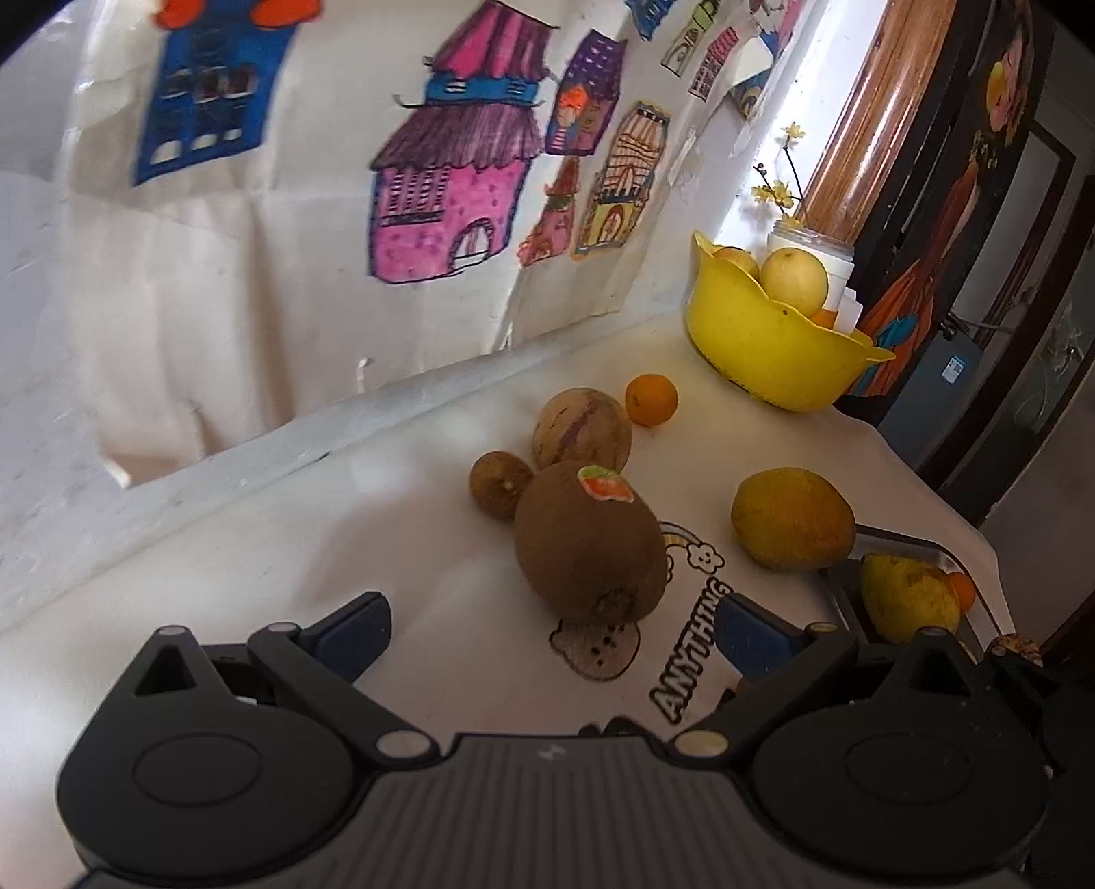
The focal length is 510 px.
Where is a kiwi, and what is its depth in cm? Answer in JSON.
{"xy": [590, 550], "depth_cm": 15.5}
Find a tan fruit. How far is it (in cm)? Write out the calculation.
Position in the image: (583, 424)
Edges: (535, 427), (631, 430)
Apparent size = sqrt((631 - 535)^2 + (430 - 427)^2) = 96 px
Actual size ≈ 4.6 cm
Distance from the camera = focal length * actual size / apparent size = 510 * 4.6 / 96 = 24.4 cm
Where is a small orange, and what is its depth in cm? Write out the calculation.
Position in the image: (651, 393)
Edges: (651, 374), (651, 426)
Apparent size = 426 - 374 = 52 px
Actual size ≈ 3.2 cm
Distance from the camera = focal length * actual size / apparent size = 510 * 3.2 / 52 = 31.4 cm
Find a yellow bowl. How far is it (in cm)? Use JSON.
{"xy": [762, 344], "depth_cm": 37.8}
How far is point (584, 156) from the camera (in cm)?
20.9
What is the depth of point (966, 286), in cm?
158.9
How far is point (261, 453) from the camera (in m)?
0.16
